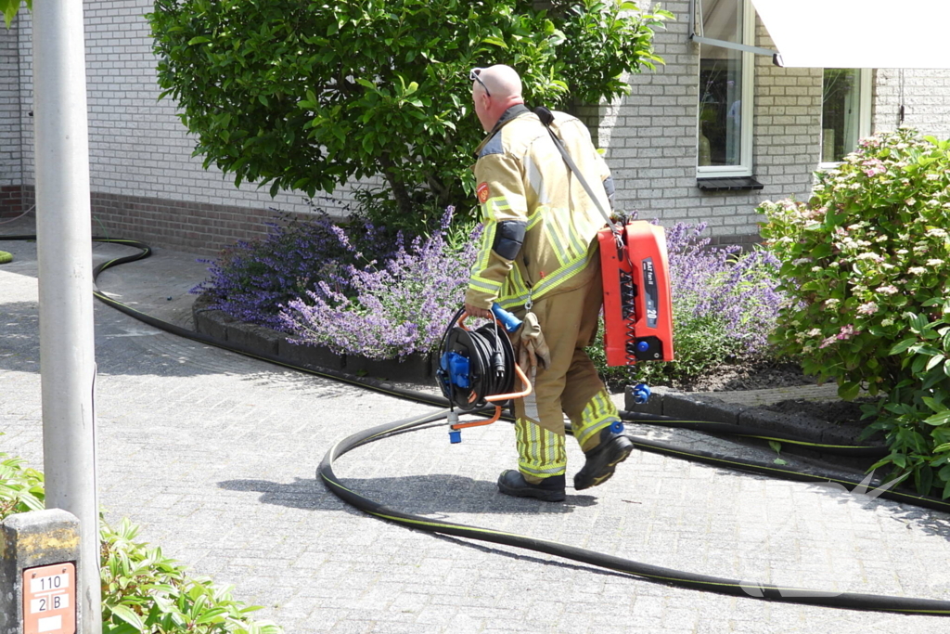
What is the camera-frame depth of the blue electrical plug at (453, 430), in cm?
525.8
